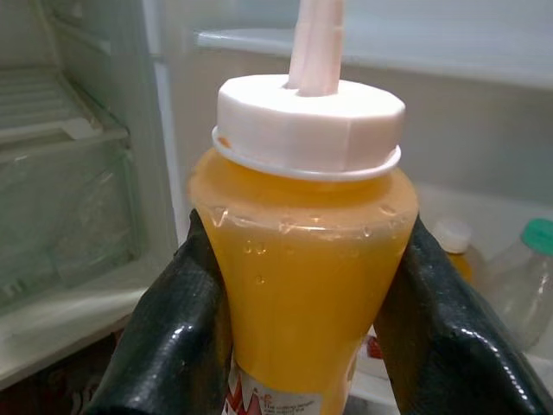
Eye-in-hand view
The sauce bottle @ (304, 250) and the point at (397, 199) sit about 0.9 inches from each other.
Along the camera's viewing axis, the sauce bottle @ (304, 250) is 2.2 inches out.
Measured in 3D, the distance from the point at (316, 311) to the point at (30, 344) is 18.8 inches.
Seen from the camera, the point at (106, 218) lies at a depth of 18.6 inches.
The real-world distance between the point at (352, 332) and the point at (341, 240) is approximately 1.0 inches.
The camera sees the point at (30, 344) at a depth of 16.0 inches.
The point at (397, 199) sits 2.6 inches from the camera.
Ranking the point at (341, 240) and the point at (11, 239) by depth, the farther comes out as the point at (11, 239).
